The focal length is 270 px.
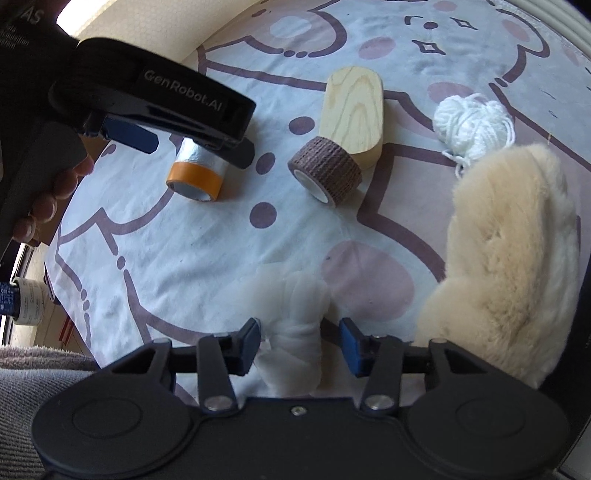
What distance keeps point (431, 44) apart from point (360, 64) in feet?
0.298

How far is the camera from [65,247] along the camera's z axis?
254mm

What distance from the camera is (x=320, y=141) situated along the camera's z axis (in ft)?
0.509

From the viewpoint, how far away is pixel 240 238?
0.197 meters

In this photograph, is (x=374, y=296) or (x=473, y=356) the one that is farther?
(x=374, y=296)

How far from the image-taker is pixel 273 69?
233 millimetres

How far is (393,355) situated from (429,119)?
19.0 cm

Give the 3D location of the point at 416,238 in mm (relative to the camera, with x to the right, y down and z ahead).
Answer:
(75, -11, 169)

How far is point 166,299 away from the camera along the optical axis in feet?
0.663

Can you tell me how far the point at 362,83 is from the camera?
0.178 meters

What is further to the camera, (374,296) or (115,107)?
(374,296)

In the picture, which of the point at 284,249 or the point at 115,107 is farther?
the point at 284,249

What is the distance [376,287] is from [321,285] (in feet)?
0.164

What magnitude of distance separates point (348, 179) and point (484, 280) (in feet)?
0.308

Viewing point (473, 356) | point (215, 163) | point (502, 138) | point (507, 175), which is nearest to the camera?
point (473, 356)

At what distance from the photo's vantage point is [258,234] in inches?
7.67

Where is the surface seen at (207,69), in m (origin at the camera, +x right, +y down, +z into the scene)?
(-0.115, -0.227, 0.265)

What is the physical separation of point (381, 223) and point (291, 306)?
8.7cm

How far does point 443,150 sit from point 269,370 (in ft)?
0.618

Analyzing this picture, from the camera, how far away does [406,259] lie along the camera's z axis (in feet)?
0.550

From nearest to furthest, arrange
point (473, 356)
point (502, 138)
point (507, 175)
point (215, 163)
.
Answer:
point (473, 356) → point (507, 175) → point (502, 138) → point (215, 163)

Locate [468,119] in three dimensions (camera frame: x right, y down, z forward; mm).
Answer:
(109, -89, 139)

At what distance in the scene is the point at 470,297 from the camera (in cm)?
10.4
